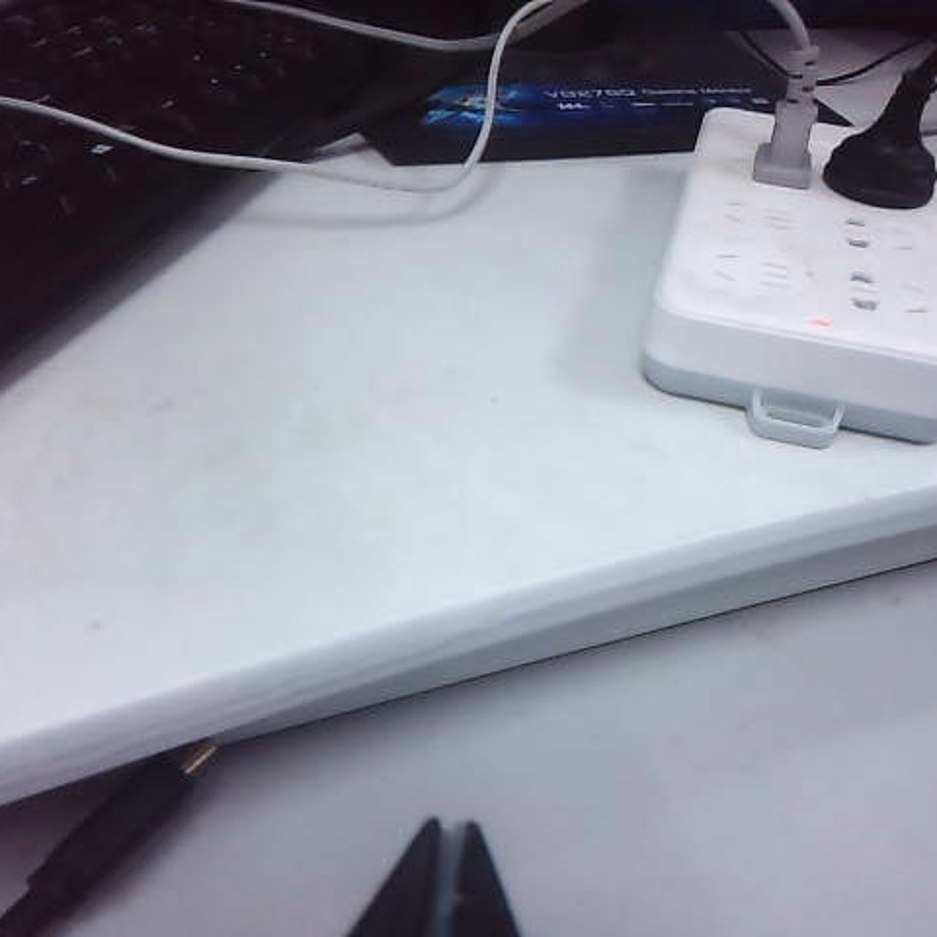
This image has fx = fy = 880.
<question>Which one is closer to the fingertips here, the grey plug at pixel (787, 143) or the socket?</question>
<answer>the socket</answer>
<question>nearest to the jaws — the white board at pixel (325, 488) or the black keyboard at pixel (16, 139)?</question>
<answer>the white board</answer>
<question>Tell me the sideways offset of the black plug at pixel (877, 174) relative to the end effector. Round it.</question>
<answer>12 cm to the right</answer>
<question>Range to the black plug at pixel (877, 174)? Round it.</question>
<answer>30 cm</answer>
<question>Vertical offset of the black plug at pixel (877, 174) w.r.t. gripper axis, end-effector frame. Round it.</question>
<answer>2 cm up</answer>
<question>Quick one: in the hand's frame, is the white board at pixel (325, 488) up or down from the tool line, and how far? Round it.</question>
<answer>3 cm down</answer>
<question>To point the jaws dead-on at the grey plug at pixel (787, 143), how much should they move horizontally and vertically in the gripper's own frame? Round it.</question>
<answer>9 cm to the right, 3 cm up</answer>
